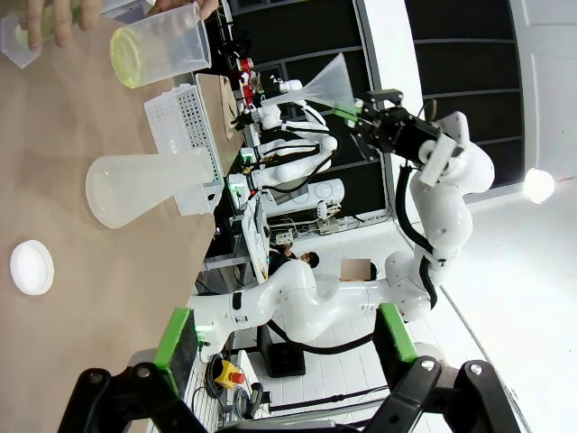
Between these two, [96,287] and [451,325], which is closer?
[96,287]

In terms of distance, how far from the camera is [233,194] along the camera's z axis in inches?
76.76

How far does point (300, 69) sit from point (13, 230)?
4506 millimetres

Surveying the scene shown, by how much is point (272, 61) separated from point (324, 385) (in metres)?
4.023

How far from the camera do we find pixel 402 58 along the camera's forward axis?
3.834 m

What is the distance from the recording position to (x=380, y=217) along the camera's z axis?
510.3cm

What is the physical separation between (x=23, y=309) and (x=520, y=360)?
3.568 meters

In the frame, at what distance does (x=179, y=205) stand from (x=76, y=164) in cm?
35.3

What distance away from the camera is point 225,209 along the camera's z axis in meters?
2.090

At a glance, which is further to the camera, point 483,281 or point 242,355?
point 483,281

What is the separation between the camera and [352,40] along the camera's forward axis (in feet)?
13.069

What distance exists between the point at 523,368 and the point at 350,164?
3.544 metres

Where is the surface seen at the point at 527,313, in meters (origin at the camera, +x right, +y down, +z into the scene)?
(2.682, 1.018, 2.827)

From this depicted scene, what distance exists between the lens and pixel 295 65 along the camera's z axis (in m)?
4.153

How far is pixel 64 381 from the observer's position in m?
0.250

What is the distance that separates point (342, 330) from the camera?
348.2cm

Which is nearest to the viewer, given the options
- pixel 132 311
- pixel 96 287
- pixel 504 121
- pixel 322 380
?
pixel 96 287

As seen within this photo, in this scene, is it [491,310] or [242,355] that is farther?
[491,310]

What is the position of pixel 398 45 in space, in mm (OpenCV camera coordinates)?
(1489, -2362, 3759)

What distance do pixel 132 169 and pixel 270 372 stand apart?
307.3 cm

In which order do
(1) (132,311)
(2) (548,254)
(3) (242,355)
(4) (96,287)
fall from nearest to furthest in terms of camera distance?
1. (4) (96,287)
2. (1) (132,311)
3. (3) (242,355)
4. (2) (548,254)

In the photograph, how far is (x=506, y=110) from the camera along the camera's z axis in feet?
14.280

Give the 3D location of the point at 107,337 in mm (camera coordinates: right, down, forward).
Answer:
(-226, 146, 352)
